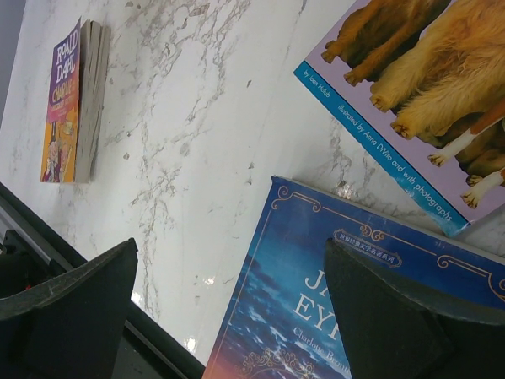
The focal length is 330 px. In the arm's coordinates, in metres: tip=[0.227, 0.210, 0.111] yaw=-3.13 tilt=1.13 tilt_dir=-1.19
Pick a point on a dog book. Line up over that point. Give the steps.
Dog book: pixel (406, 72)
Spot straight below the gripper: (300, 248)
Error right in the picture ~ 0.065 m
Error up in the picture ~ 0.103 m
Picture right, in the arm's axes = (cos(yaw), sin(yaw)) = (cos(-3.13), sin(-3.13)) = (-1.000, -0.012)
Picture up, in the arm's axes = (-sin(yaw), cos(yaw)) = (0.012, -1.000)
Move = error right * picture right + error up * picture up = 0.065 * (-1.000, -0.012) + 0.103 * (0.012, -1.000) = (-0.064, -0.104) m
New position = tip + move = (0.227, 0.210) + (-0.064, -0.104) = (0.163, 0.106) m
Distance to move = sqrt((-0.064)**2 + (-0.104)**2) = 0.122 m
Lined up before moving (within 0.02 m)? 0.122 >= 0.02, so no
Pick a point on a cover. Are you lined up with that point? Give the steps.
Cover: pixel (63, 97)
Spot straight below the gripper: (300, 248)
Error right in the picture ~ -0.332 m
Error up in the picture ~ 0.199 m
Picture right, in the arm's axes = (cos(yaw), sin(yaw)) = (cos(-3.13), sin(-3.13)) = (-1.000, -0.012)
Picture up, in the arm's axes = (-sin(yaw), cos(yaw)) = (0.012, -1.000)
Move = error right * picture right + error up * picture up = -0.332 * (-1.000, -0.012) + 0.199 * (0.012, -1.000) = (0.334, -0.195) m
New position = tip + move = (0.227, 0.210) + (0.334, -0.195) = (0.561, 0.015) m
Distance to move = sqrt(0.334**2 + (-0.195)**2) = 0.387 m
Lined up (within 0.02 m)? 0.387 >= 0.02, so no
